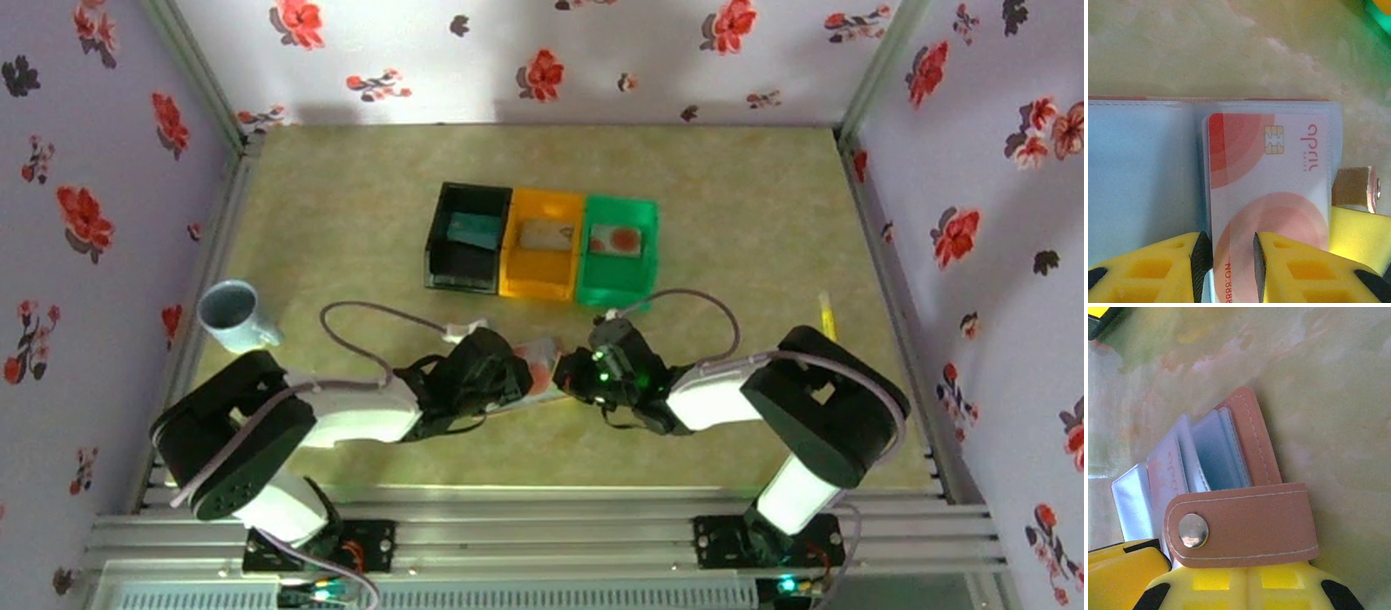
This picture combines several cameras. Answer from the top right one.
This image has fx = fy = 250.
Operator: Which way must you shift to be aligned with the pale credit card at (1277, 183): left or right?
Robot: right
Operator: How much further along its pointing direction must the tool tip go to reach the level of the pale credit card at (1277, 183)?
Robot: approx. 0.012 m
